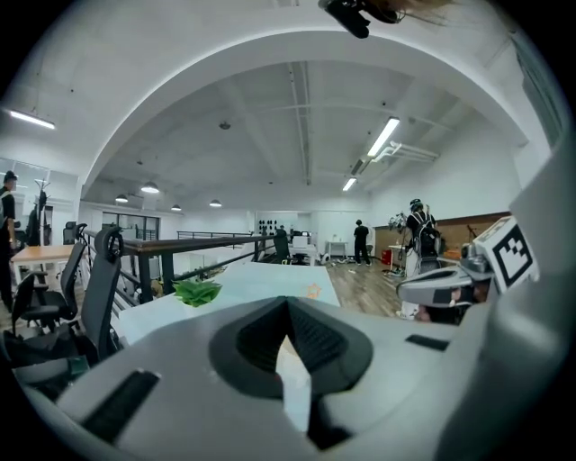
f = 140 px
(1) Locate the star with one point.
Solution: <313, 290>
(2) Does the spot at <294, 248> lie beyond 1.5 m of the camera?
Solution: yep
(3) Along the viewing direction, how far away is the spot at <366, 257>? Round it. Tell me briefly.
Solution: 4.3 m from the camera.
